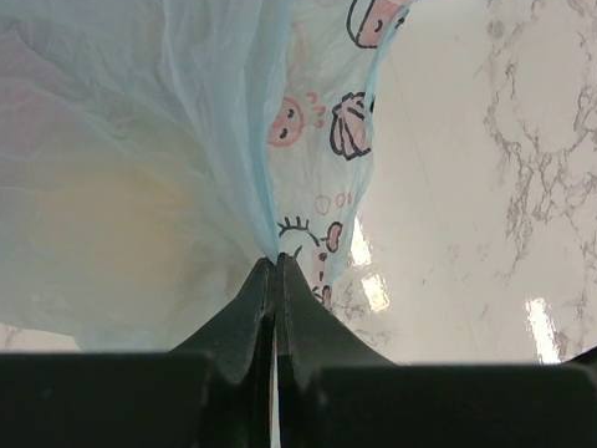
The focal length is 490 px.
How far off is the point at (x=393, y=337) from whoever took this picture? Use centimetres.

roughly 37.7 centimetres

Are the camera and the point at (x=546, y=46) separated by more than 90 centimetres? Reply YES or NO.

NO

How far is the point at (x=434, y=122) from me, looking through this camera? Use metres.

roughly 0.344 metres

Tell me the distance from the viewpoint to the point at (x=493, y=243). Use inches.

roughly 14.9 inches

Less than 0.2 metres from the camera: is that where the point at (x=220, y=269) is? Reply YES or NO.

NO

